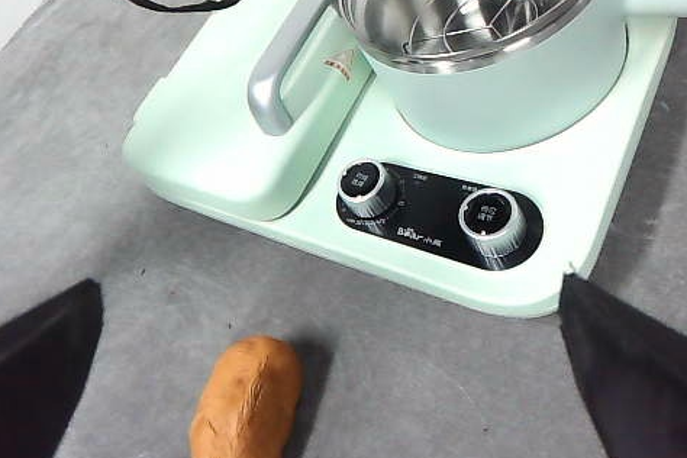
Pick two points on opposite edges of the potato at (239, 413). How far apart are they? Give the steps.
Real span ≈ 6.0 cm
Endpoints: (198, 400), (292, 431)
Span in the image = √((292 - 198)² + (431 - 400)²) = 99 px
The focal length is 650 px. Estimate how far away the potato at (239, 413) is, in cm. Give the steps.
Depth = focal length · real span / span in the image = 650 · 6.0 / 99 = 39.4 cm
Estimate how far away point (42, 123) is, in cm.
74.7
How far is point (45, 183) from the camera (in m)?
0.677
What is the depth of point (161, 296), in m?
0.521
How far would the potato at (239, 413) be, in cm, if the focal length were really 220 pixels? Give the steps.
Depth = focal length · real span / span in the image = 220 · 6.0 / 99 = 13.3 cm
